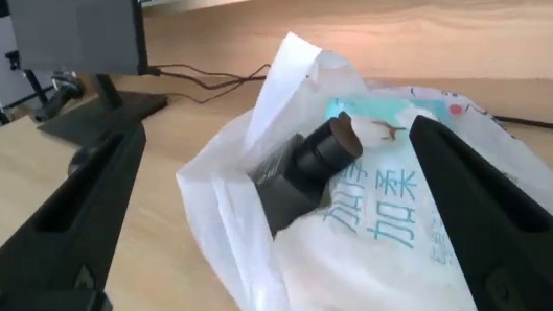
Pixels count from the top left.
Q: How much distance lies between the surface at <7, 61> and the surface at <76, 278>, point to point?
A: About 1243 mm, straight-line.
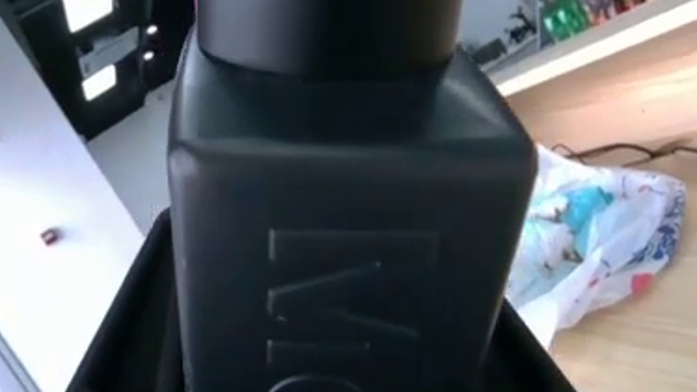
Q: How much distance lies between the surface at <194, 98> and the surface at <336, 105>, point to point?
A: About 14 mm, straight-line.
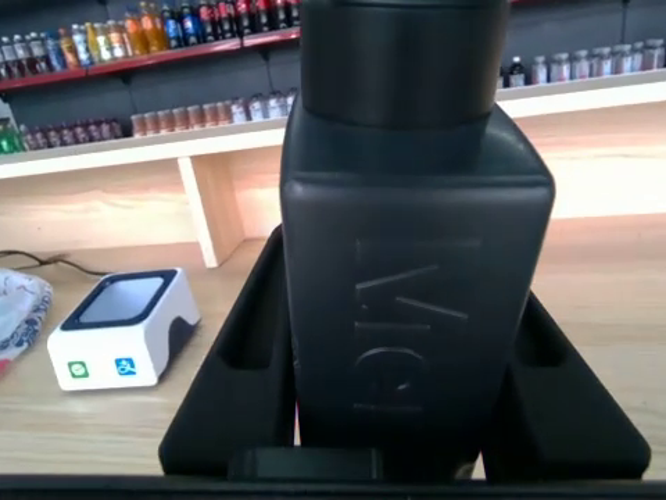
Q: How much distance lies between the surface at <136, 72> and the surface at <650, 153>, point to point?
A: About 2341 mm, straight-line.
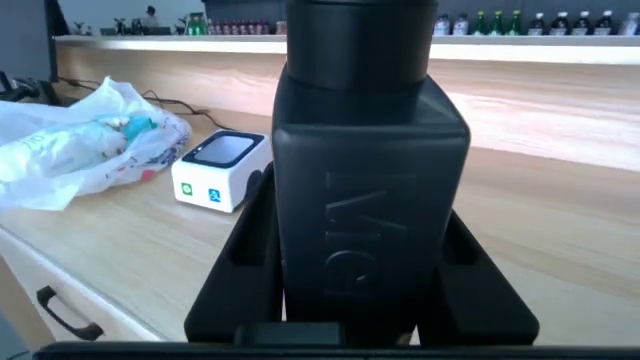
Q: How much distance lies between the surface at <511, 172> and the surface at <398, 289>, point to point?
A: About 489 mm, straight-line.
